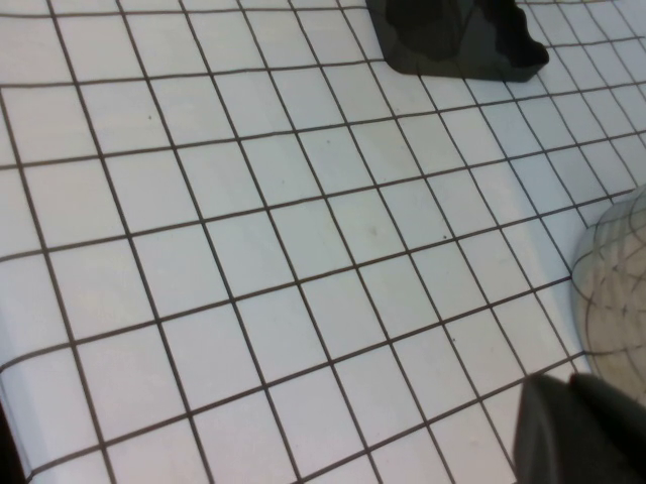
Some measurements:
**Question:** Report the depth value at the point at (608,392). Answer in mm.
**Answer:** about 106 mm

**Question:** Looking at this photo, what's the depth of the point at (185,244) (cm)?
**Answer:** about 33 cm

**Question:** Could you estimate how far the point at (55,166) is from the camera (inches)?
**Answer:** about 13 in

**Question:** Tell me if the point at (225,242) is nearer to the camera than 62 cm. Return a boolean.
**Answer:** true

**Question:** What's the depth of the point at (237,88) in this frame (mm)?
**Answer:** about 389 mm

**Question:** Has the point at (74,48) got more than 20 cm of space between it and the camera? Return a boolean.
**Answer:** true

